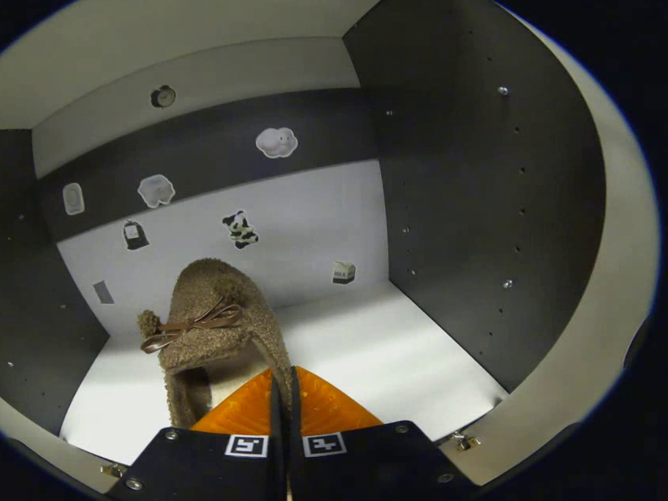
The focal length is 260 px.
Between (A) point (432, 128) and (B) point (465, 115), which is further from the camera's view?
(A) point (432, 128)

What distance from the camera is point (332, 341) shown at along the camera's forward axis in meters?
0.311

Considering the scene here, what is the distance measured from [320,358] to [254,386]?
18.9cm

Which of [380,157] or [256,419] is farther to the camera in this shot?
[380,157]

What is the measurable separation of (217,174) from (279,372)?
0.304 metres

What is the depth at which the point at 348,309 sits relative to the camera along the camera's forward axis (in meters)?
0.374

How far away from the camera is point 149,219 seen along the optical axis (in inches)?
11.73

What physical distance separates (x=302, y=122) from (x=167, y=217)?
253mm

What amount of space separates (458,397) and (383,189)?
30.9cm

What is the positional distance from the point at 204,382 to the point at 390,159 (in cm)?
32.8

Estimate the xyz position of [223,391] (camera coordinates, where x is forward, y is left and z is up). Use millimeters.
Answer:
(133, 69, -111)

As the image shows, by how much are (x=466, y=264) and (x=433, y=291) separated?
84 mm

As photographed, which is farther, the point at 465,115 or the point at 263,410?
the point at 465,115

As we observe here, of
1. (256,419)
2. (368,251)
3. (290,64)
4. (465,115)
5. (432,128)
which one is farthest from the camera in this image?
(368,251)

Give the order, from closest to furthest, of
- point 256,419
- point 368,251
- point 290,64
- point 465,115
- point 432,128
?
point 256,419, point 465,115, point 432,128, point 290,64, point 368,251

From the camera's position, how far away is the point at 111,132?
0.223 meters

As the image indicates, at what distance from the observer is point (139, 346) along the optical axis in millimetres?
303

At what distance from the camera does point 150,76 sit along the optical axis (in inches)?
8.26

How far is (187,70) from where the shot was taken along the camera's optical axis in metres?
0.226

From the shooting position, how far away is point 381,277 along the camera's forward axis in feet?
1.401

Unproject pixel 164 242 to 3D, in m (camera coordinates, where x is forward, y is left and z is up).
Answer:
(0.318, 0.257, 0.014)

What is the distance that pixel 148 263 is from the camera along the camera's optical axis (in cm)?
32.0

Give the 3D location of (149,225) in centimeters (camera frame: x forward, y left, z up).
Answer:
(30.1, 27.6, 4.3)
